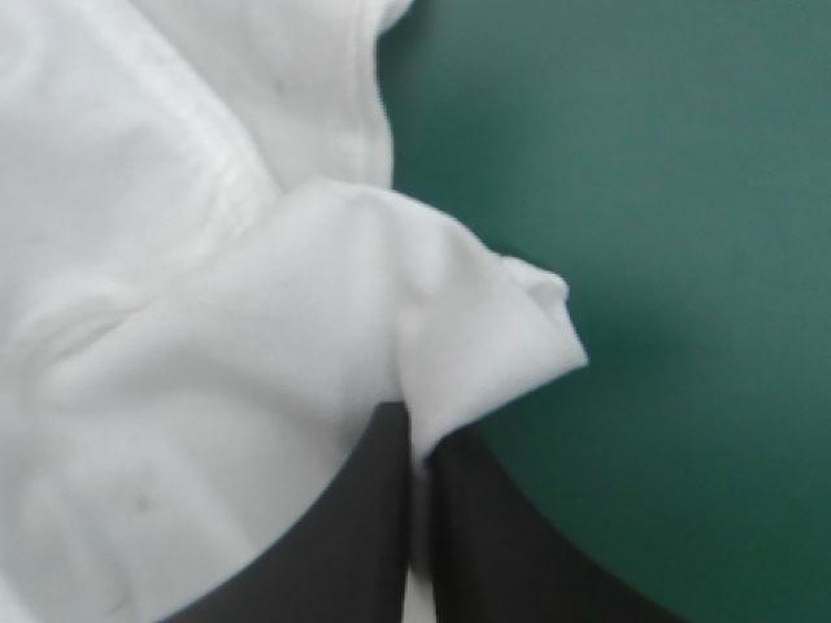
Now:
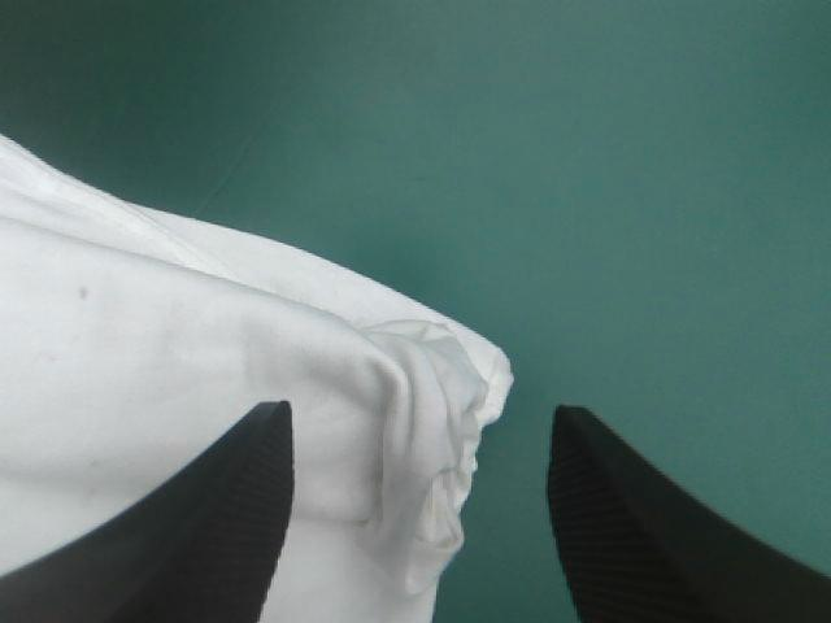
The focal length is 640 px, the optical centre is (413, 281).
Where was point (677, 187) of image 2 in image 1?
out of view
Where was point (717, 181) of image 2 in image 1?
out of view
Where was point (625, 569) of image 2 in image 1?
on the gripper
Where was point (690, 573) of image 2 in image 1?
on the gripper
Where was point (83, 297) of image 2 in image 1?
out of view
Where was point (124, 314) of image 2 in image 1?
out of view
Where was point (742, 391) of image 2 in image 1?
[677, 220]
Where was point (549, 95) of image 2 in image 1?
out of view
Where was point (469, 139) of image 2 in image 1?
out of view
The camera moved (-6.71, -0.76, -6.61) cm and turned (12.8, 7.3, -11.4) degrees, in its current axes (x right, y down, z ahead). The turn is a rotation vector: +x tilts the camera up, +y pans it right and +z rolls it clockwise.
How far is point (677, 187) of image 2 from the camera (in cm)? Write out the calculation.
Match in image 1: out of view, so can't triangulate
Depth by eye: about 19.8 cm
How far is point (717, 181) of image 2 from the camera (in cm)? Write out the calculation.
Match in image 1: out of view, so can't triangulate
Depth by eye: about 19.9 cm
